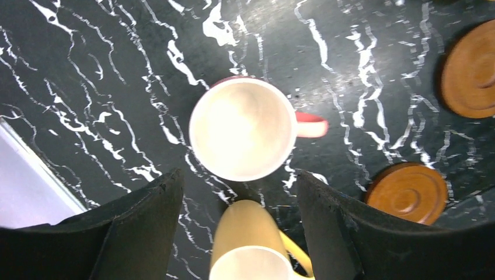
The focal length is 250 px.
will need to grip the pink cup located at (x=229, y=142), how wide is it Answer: About 8.0 cm, judging by the image.
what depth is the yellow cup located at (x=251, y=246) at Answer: 22.9 cm from the camera.
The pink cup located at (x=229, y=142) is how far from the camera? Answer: Approximately 22.9 cm.
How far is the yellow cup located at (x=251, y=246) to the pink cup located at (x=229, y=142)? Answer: About 9.6 cm apart.
